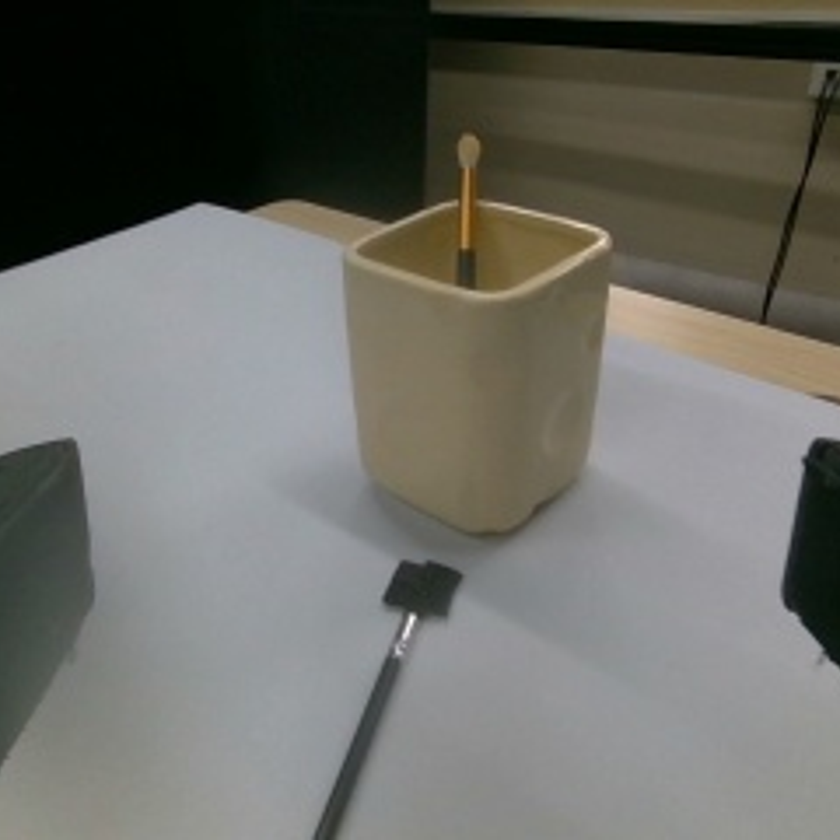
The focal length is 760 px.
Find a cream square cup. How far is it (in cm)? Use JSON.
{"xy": [477, 383], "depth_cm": 26.4}
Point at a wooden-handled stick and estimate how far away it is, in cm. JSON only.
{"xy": [467, 208], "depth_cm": 32.0}
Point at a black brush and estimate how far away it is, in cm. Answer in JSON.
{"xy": [379, 691], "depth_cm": 25.1}
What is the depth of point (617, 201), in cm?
153.4
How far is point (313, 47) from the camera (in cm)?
113.1
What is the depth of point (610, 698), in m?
0.246
